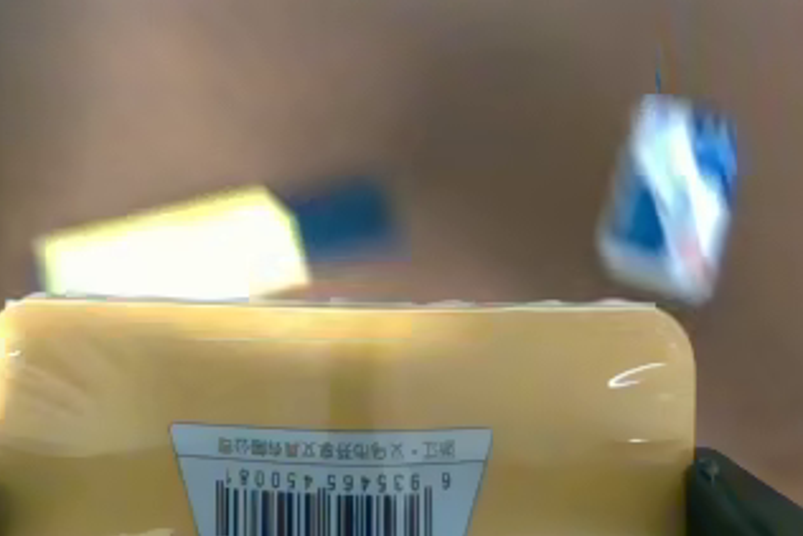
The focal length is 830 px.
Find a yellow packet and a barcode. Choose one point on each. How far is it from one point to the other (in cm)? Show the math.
Yellow packet: pixel (326, 494), depth: about 8.4 cm
Barcode: pixel (275, 516), depth: about 8.4 cm
Difference in the image plane: about 0.6 cm
Depth difference = 8.4 - 8.4 = 0.0 cm
Straight-line distance = sqrt(difference in the image plane^2 + depth difference^2) = sqrt(0.6^2 + 0.0^2) = 0.6 cm
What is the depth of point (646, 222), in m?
0.268
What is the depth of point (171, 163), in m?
0.287
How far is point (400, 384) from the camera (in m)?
0.086
